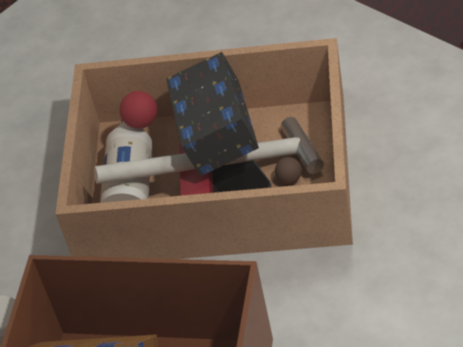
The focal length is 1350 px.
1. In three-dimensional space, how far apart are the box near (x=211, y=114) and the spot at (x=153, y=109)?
0.12m
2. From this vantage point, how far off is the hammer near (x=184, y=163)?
1.94m
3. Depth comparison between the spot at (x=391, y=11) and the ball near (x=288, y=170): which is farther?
The spot at (x=391, y=11)
